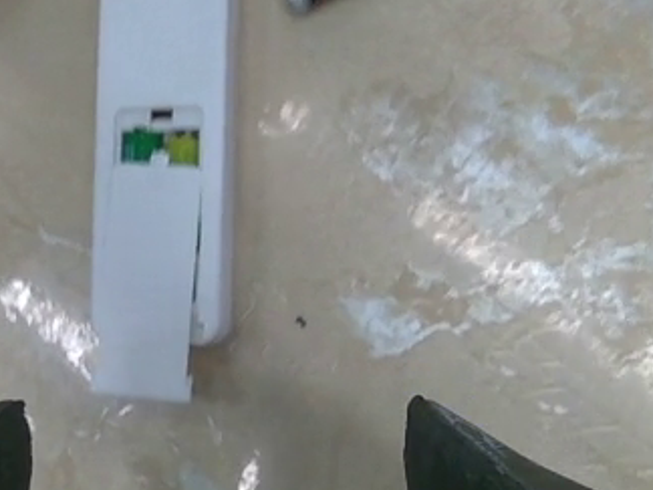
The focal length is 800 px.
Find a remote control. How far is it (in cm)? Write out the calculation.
Pixel: (166, 29)
Endpoints: (98, 112), (235, 115)
Size in pixels = √((235 - 98)² + (115 - 112)²) = 137 px
Physical size ≈ 3.6 cm
Distance from the camera = focal length · physical size / size in pixels = 800 · 3.6 / 137 = 21.0 cm
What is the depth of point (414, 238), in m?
0.215
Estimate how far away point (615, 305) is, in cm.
20.6
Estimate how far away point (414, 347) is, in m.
0.215
